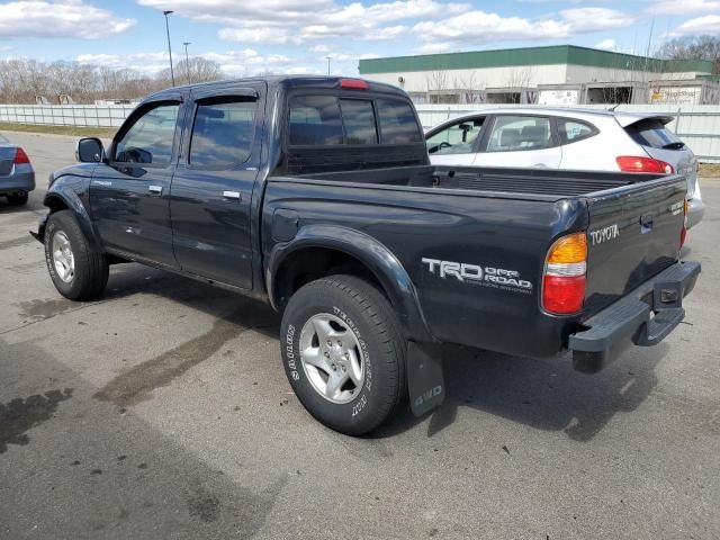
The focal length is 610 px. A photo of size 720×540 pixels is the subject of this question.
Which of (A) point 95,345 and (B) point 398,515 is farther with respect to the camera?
(A) point 95,345

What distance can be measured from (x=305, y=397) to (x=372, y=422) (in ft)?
1.61

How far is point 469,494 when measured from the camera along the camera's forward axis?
9.29 feet

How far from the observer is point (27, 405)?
3.69 m

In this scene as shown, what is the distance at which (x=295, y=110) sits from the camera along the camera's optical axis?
3.85m

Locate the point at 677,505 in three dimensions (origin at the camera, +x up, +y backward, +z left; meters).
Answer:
(-1.06, -2.73, -1.43)

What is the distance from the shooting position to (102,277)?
552 centimetres

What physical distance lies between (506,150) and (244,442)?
16.7 ft

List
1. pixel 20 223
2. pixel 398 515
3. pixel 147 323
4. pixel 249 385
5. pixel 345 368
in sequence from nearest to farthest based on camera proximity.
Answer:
pixel 398 515
pixel 345 368
pixel 249 385
pixel 147 323
pixel 20 223

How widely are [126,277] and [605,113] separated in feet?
17.9

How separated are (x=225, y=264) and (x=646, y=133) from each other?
4.92 meters

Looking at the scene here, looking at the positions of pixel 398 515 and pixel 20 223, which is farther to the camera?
pixel 20 223

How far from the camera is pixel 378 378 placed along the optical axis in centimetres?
304

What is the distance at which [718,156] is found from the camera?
17.2 m

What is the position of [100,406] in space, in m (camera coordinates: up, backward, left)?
(-0.83, -3.68, 1.57)

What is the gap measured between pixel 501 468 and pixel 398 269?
3.69ft

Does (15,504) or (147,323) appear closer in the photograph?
(15,504)

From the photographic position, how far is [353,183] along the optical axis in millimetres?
3195

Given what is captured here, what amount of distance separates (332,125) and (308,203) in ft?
3.21

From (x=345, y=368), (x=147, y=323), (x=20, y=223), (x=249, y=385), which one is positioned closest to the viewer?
(x=345, y=368)

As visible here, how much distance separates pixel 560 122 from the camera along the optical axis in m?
6.84

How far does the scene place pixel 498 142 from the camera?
7.29m

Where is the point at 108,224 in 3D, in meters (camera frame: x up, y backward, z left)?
(0.38, -5.03, 2.08)
